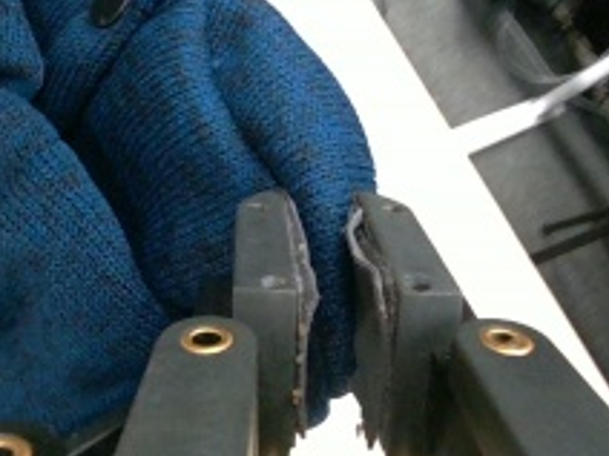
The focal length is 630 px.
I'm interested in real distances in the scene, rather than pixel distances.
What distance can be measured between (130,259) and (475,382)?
0.175 feet

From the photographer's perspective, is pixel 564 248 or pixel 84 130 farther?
pixel 564 248

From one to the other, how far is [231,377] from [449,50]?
66.05 inches

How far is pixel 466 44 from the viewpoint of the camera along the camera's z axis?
1.674 metres

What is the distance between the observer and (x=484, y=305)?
0.376 metres

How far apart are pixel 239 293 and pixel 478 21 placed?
183.7 cm

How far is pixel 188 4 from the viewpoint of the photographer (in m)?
0.097

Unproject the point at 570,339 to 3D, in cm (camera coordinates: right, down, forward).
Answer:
(16.7, 7.0, 40.8)

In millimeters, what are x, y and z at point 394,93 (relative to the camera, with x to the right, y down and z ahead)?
(58, -88, 406)

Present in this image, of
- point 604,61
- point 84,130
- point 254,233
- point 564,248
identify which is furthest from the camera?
point 604,61

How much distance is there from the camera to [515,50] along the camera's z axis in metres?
1.789

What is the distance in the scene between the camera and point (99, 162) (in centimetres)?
10.4

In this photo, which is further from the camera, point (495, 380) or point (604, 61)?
point (604, 61)

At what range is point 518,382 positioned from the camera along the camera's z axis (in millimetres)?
65

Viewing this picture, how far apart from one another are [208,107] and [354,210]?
0.028 m

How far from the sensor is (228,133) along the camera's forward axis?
96 mm

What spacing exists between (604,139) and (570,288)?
58.9cm

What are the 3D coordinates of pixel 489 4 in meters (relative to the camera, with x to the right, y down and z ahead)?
(0.532, -0.648, 1.812)

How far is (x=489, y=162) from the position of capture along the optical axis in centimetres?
153.4

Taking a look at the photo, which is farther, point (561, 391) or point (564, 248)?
point (564, 248)

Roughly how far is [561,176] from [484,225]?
54.77 inches

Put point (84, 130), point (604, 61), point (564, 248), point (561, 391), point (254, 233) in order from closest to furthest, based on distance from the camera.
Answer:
1. point (561, 391)
2. point (254, 233)
3. point (84, 130)
4. point (564, 248)
5. point (604, 61)

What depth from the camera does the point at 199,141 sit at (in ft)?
0.311
